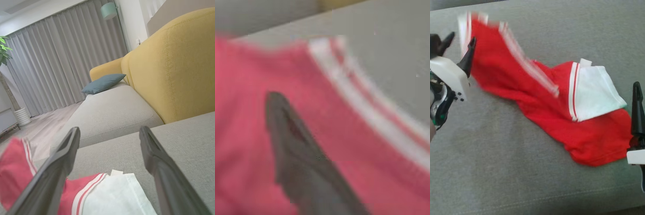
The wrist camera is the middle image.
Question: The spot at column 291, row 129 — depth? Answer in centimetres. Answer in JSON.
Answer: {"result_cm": 9.1}

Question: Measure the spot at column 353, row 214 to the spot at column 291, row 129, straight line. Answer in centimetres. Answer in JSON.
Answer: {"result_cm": 2.8}

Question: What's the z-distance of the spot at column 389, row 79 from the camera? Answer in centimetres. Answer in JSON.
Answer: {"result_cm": 35.0}

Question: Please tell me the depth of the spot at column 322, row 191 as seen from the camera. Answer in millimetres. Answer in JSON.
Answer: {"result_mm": 77}

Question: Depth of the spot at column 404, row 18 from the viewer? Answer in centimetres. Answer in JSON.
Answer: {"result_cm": 45.9}

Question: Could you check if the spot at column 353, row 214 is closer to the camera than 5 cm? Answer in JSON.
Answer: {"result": false}

